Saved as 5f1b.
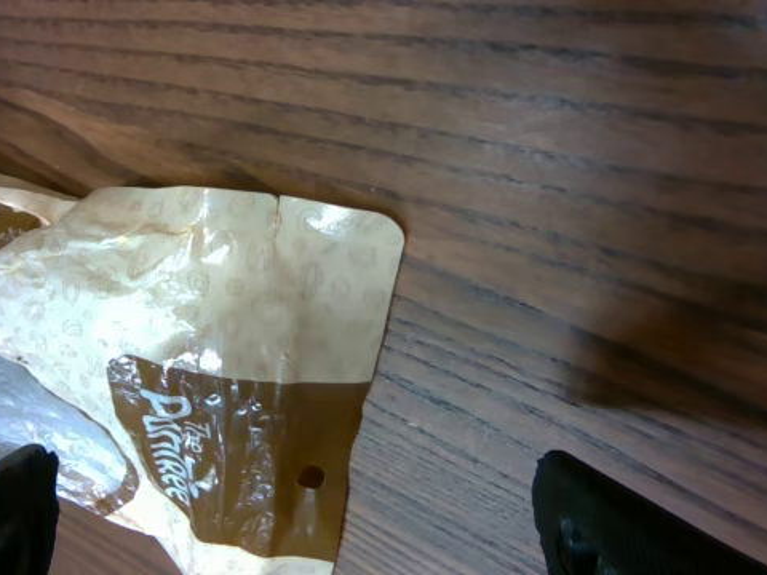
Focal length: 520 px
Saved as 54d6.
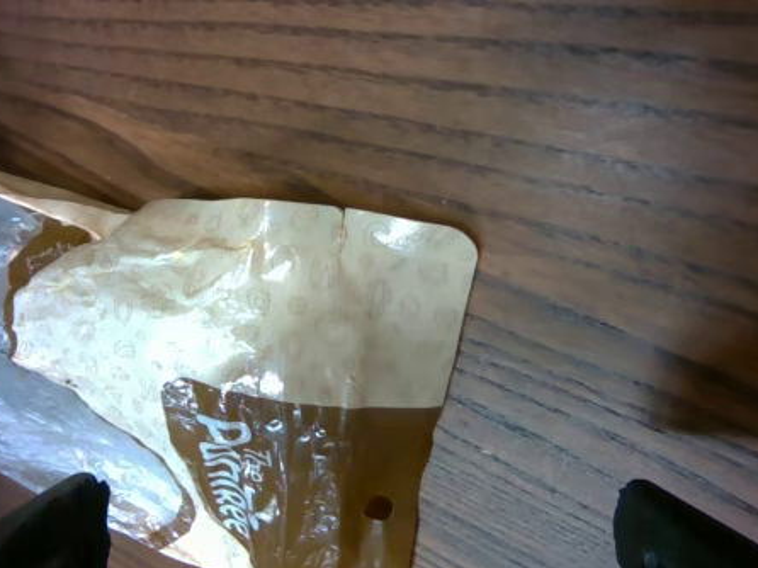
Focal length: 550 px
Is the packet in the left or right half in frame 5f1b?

Left.

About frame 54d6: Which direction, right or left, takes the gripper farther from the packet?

Right.

